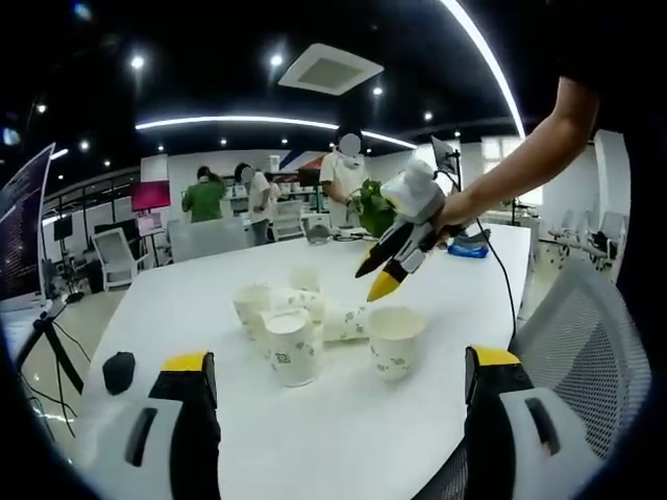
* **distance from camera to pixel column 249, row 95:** 270.9cm
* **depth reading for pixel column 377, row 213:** 85.1cm
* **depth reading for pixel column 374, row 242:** 113.5cm
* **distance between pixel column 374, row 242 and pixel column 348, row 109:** 388.7cm
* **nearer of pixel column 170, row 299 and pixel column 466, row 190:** Pixel column 466, row 190
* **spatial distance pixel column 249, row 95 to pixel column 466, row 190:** 377.5cm
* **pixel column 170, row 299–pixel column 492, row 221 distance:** 402.4cm
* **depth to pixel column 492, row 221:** 301.7cm
